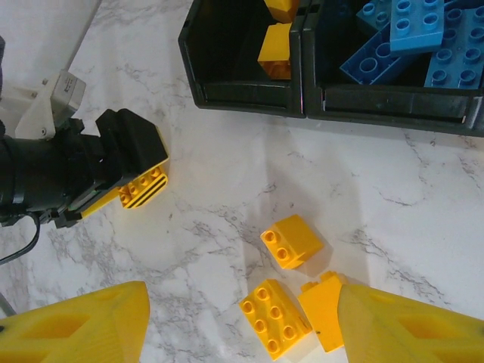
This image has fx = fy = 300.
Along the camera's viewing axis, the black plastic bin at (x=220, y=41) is 30 centimeters out.
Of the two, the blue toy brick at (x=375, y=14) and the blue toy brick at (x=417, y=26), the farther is the blue toy brick at (x=375, y=14).
